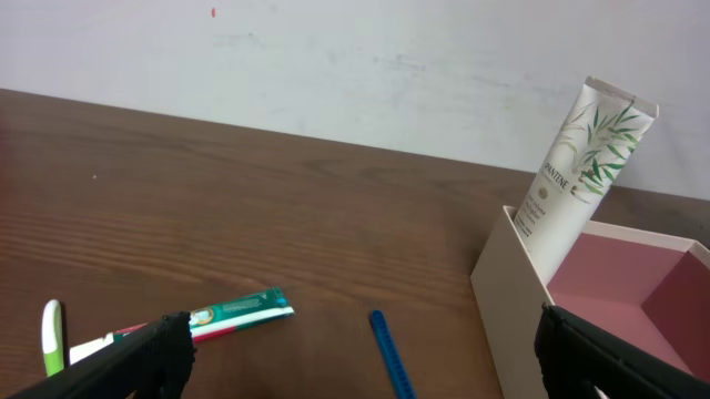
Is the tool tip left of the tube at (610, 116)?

yes

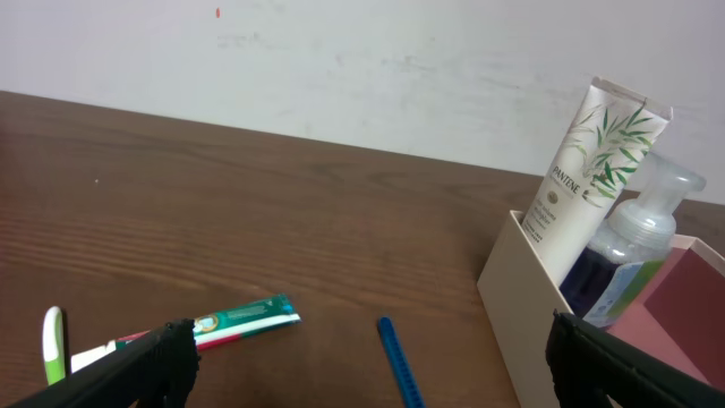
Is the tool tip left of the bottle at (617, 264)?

yes

